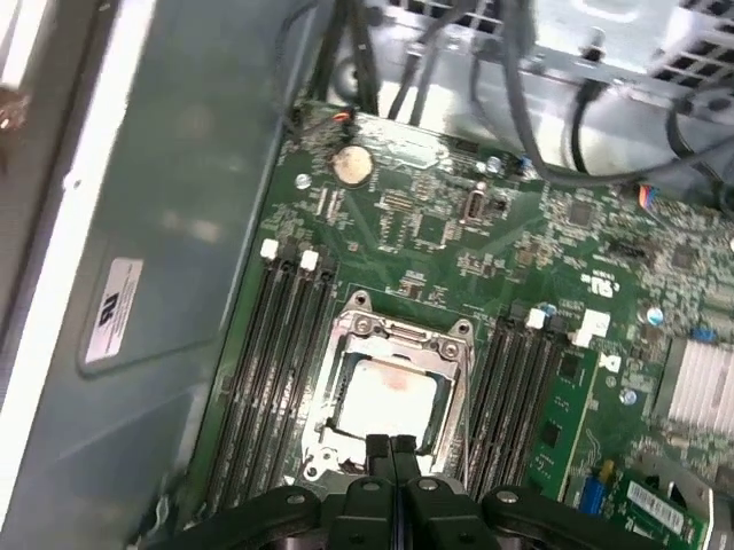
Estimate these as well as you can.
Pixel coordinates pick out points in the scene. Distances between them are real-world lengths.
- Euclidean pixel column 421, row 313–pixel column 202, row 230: 117 mm
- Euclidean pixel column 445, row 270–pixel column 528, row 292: 45 mm
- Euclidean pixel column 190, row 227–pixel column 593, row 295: 199 mm
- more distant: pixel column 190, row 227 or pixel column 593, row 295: Pixel column 593, row 295
